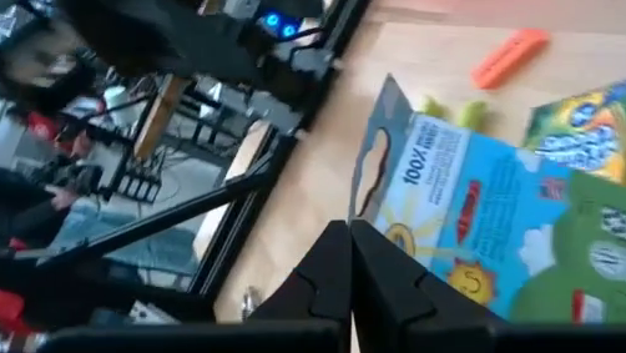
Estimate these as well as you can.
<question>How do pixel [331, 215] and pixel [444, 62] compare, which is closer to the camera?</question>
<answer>pixel [444, 62]</answer>
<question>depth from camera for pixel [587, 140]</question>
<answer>21.4 cm</answer>
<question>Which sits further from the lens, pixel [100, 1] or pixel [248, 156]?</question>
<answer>pixel [248, 156]</answer>
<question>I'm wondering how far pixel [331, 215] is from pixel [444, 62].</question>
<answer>19.5 cm</answer>
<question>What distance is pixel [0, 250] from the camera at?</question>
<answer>47.5 cm</answer>
